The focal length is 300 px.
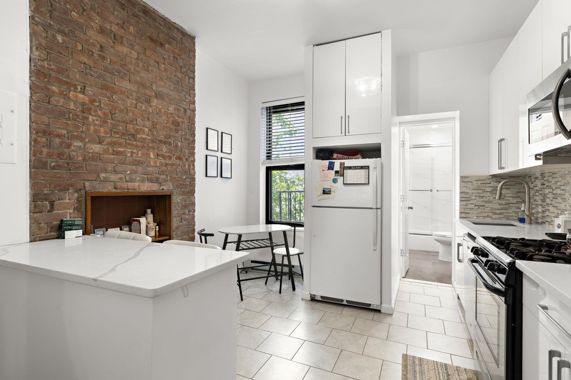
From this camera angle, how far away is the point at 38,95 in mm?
1847

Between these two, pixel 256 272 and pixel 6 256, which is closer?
pixel 6 256

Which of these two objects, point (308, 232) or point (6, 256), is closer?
point (6, 256)

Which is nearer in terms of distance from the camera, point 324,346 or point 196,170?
point 324,346

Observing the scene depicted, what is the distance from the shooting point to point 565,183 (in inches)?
89.3

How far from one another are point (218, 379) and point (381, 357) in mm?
1376

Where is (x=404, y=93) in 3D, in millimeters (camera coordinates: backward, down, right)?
(-3547, -1145, 1414)

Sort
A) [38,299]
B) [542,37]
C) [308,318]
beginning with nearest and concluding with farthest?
1. [38,299]
2. [542,37]
3. [308,318]

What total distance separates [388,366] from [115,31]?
324 cm

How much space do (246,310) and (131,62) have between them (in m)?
2.49

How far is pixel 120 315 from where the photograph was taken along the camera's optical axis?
1007 millimetres

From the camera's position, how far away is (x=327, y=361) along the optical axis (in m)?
2.08

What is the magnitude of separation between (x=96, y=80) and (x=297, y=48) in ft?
7.14

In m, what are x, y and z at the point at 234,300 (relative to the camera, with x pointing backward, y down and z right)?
(-1.33, 0.50, -0.23)

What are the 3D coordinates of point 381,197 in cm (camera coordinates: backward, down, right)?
(-298, 8, 96)

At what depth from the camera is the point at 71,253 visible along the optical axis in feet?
4.70

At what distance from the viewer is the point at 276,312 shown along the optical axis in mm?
2878

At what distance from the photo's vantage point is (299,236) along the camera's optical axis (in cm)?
423

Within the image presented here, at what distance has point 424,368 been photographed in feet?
6.55

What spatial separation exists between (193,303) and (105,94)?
195cm

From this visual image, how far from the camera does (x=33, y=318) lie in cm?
124

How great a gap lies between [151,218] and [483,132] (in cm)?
357

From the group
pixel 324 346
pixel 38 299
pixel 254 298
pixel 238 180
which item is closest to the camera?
pixel 38 299
